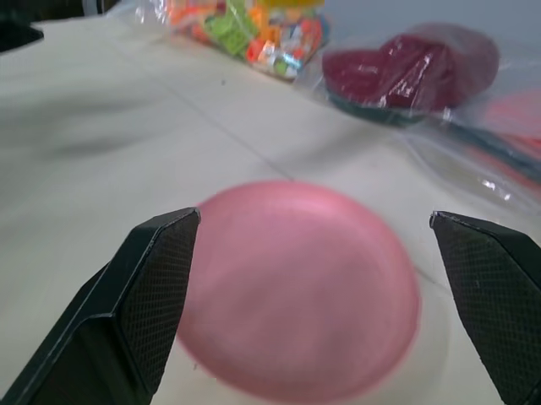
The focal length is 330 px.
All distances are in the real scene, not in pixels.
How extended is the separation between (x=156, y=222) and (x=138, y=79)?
1.589ft

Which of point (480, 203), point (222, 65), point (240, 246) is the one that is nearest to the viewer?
point (240, 246)

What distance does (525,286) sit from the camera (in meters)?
0.063

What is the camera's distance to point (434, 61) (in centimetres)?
41.5

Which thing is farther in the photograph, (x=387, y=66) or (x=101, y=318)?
(x=387, y=66)

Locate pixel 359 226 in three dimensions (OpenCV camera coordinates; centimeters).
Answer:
(8.1, 2.1, 29.1)

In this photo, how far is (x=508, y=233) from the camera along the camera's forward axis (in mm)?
74

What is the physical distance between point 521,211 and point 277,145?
263 mm

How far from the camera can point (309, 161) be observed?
1.256 ft

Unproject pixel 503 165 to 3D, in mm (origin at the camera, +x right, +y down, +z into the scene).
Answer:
(258, -40, 360)

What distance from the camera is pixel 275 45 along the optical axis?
50.8 centimetres

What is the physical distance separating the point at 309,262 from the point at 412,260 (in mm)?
86

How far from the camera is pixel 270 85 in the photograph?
1.724 feet

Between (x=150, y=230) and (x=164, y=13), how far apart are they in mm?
617

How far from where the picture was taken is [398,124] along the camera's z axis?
0.444 meters

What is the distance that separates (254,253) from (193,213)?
17.9 centimetres

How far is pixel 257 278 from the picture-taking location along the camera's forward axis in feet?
0.820

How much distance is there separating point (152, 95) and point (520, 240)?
1.562 feet

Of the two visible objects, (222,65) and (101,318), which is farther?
(222,65)

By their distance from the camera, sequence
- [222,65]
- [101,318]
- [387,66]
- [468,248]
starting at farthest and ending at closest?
[222,65] > [387,66] > [468,248] > [101,318]

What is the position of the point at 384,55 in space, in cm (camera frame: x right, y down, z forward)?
(16.1, -20.0, 45.1)

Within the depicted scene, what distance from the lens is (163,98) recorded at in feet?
1.527

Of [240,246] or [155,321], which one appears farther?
[240,246]
